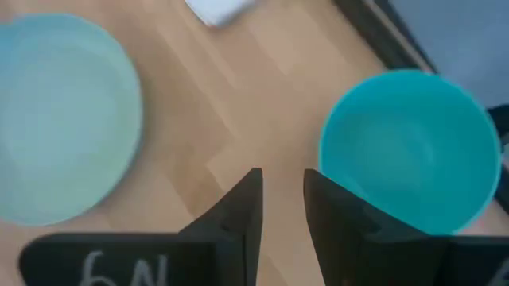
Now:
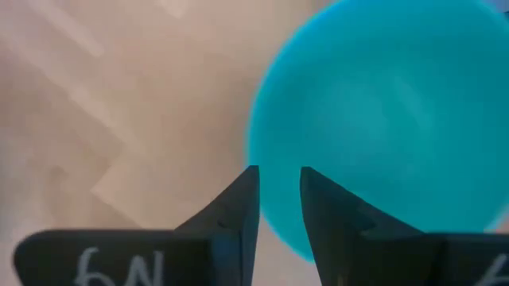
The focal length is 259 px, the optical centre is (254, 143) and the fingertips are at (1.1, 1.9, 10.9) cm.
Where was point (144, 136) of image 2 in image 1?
[246, 136]
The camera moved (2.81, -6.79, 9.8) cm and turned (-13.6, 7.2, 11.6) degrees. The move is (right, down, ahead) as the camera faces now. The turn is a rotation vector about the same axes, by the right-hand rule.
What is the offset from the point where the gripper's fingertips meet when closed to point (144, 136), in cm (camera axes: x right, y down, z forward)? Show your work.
Match in image 1: (246, 136)
Lens distortion: small
Without the rotation = (246, 136) rotated by (13.6, -7.2, -11.6) degrees = (205, 78)
Disparity in x = 205 - 144 = 61 px
Pixels from centre = 205 - 254 = -49 px
Depth = (focal length * move right - pixels from centre * move ahead) / disparity = (259 * 2.81 - (-49) * 9.8) / 61 = (727.79 - (-480.2)) / 61 = 1207.99 / 61 = 19.8 cm
Right of the camera = (x - centre x) * depth / focal length = (144 - 254) * 19.8 / 259 = -8.4 cm
Down from the camera = (y - centre y) * depth / focal length = (136 - 143) * 19.8 / 259 = -0.5 cm
From the fingertips = (right, down, depth) - fingertips = (-8.4, -0.5, 19.8) - (1.1, 1.9, 10.9) = (-9.5, -2.4, 8.9) cm
Between the fingers? no
